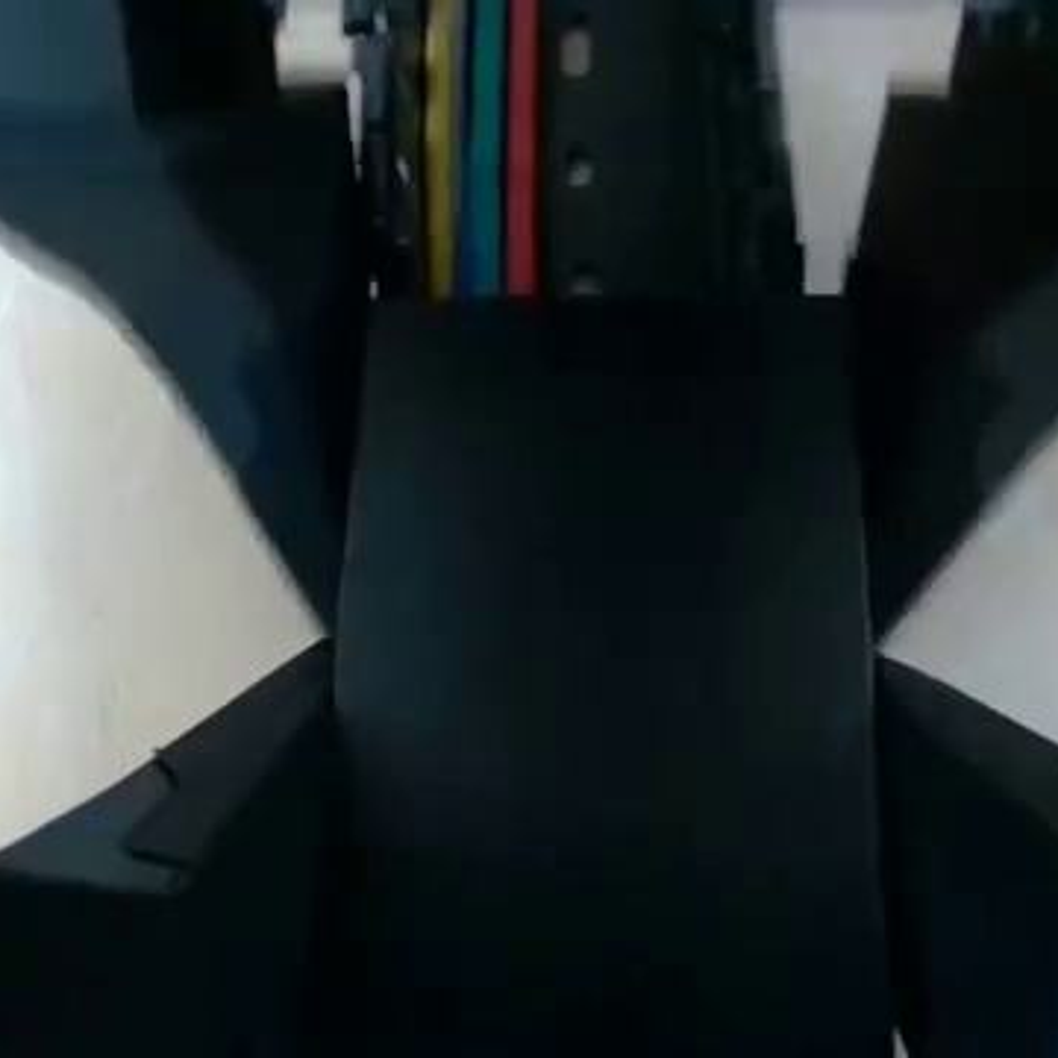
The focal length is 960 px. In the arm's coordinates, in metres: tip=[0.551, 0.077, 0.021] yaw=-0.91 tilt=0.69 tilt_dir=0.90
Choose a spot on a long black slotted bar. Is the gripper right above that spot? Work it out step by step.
Long black slotted bar: at (662, 177)
Going straight down, the gripper lands at: (595, 689)
Offset right in the picture ≈ 0.011 m
Offset up in the picture ≈ 0.056 m
Picture right, in the arm's axes = (cos(yaw), sin(yaw)) = (cos(-0.91), sin(-0.91)) = (0.614, -0.790)
Picture up, in the arm's axes = (-sin(yaw), cos(yaw)) = (0.790, 0.614)
Move = offset right * picture right + offset up * picture up = 0.011 * (0.614, -0.790) + 0.056 * (0.790, 0.614) = (0.051, 0.026) m
Target = tip + move = (0.551, 0.077) + (0.051, 0.026) = (0.602, 0.103) m
Distance to move = sqrt(0.051^2 + 0.026^2) = 0.057 m
Lined up (within 0.02 m)? 0.057 >= 0.02, so no
